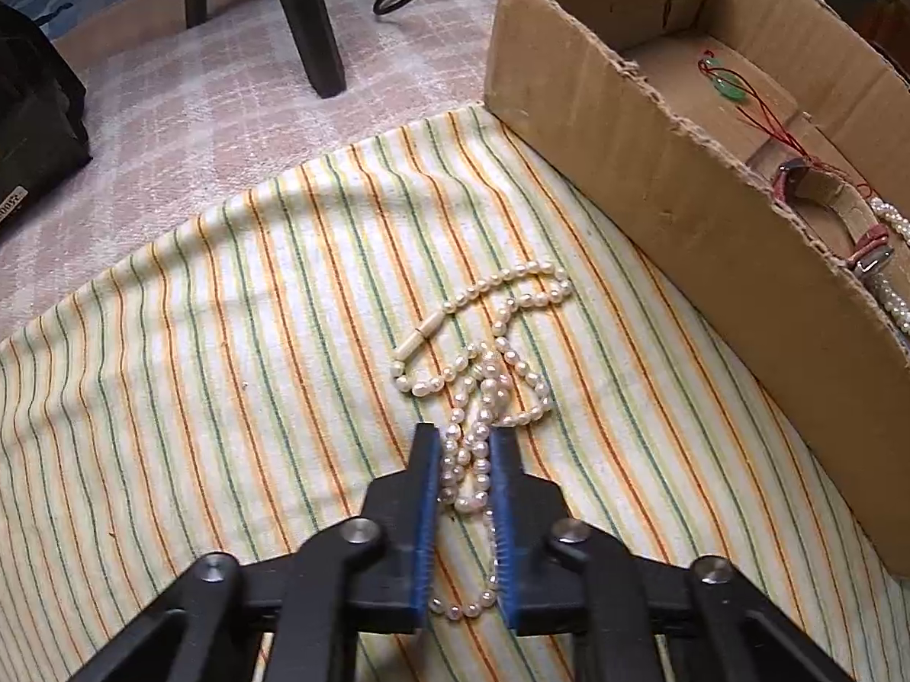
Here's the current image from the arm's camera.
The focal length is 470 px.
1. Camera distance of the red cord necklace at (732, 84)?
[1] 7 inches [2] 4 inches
1
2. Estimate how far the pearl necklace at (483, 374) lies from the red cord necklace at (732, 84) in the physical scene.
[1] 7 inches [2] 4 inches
1
